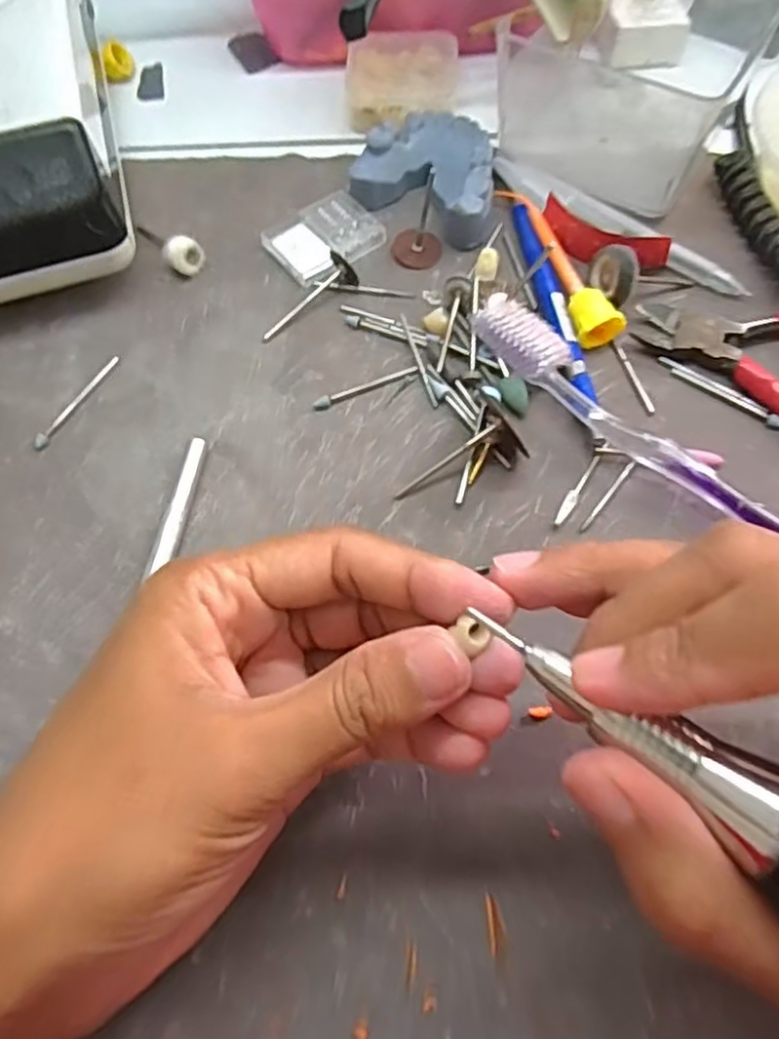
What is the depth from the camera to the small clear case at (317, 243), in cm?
31.3
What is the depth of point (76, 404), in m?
0.274
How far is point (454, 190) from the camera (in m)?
0.308
